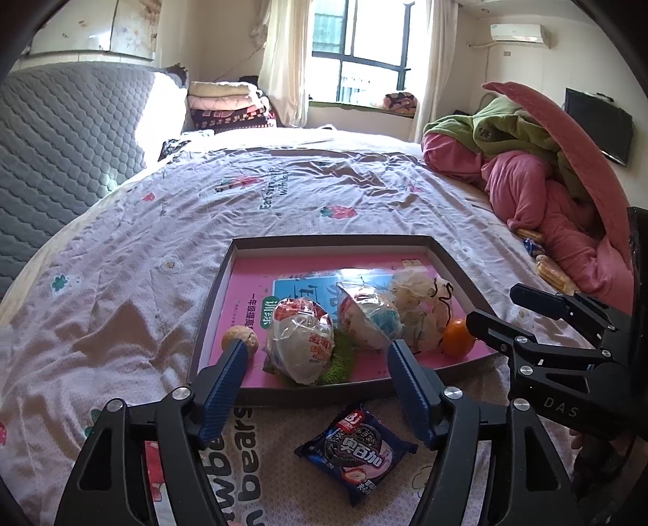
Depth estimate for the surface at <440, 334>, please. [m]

0.220 m

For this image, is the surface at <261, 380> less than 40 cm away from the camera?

yes

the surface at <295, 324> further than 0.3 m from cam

no

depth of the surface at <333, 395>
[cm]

17.5 cm

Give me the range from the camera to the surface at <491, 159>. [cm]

66.6 cm

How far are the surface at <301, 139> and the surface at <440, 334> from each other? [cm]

114.3 cm

